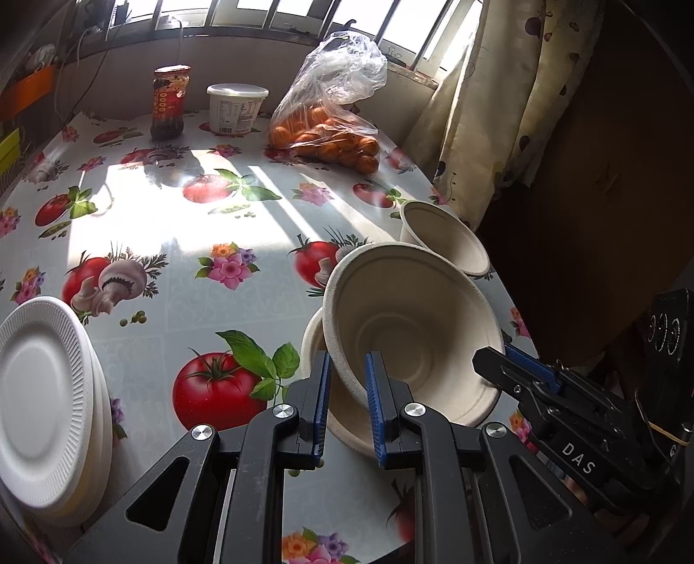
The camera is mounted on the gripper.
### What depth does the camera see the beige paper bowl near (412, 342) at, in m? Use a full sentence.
The camera is separated from the beige paper bowl near (412, 342) by 0.199 m.

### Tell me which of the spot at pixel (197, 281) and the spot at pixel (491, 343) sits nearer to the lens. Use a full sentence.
Of the spot at pixel (197, 281) and the spot at pixel (491, 343), the camera is closer to the spot at pixel (491, 343).

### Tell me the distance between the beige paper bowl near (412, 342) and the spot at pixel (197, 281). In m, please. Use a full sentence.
The estimated distance from the spot at pixel (197, 281) to the beige paper bowl near (412, 342) is 0.188 m.

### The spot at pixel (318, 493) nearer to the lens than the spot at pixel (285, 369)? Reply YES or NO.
YES

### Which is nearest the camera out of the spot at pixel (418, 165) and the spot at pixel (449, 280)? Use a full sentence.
Of the spot at pixel (418, 165) and the spot at pixel (449, 280), the shallower in depth is the spot at pixel (449, 280).

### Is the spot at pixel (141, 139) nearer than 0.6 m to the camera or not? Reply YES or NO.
YES

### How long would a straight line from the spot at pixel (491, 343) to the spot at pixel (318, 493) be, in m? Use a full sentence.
The 3D distance between the spot at pixel (491, 343) and the spot at pixel (318, 493) comes to 0.159 m.

